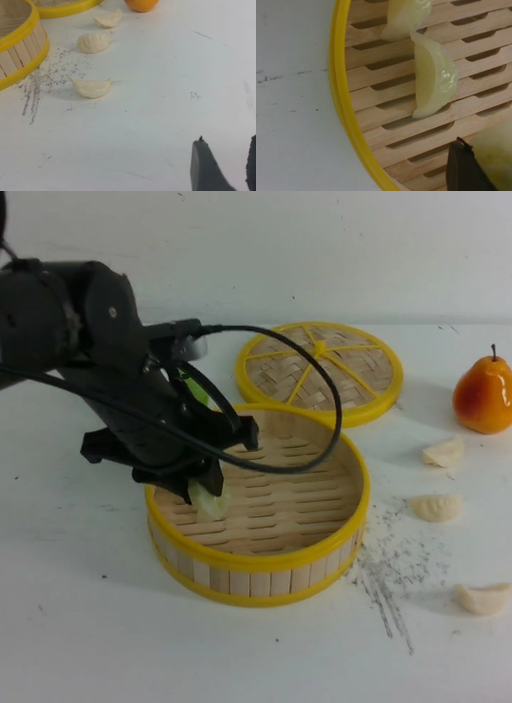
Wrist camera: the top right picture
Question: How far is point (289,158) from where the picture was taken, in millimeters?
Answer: 182

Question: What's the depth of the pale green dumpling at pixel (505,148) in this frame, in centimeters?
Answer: 11

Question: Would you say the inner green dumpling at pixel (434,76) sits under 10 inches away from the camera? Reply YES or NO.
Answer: YES

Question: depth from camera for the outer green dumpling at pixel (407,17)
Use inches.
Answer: 6

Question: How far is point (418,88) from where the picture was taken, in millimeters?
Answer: 164

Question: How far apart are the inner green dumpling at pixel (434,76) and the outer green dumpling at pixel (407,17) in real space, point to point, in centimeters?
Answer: 4

